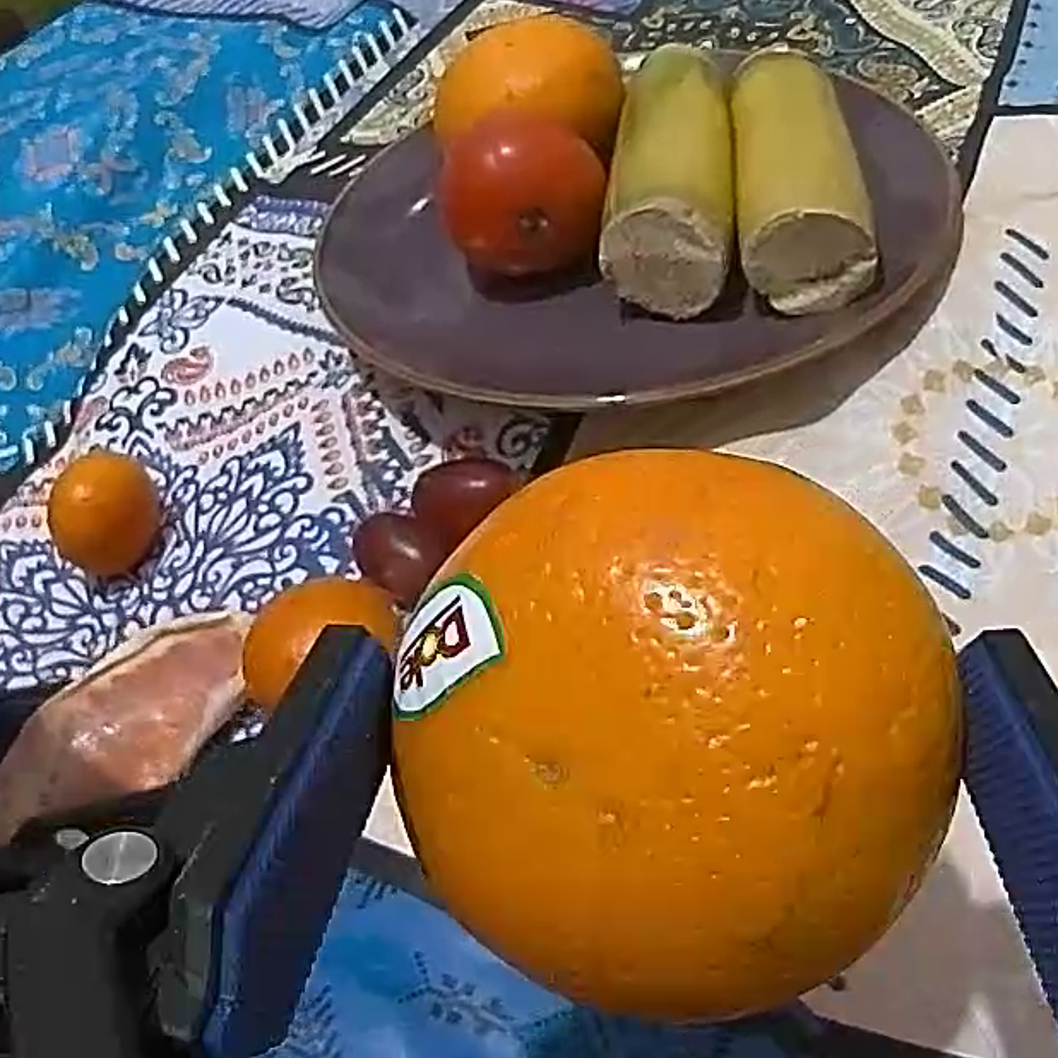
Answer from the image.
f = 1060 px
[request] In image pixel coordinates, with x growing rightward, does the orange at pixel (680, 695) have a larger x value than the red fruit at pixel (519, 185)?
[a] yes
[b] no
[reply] a
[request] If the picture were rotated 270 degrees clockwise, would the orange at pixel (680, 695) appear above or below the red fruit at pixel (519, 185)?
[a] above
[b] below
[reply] a
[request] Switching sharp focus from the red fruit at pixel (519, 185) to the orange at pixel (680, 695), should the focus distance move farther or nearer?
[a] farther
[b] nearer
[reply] b
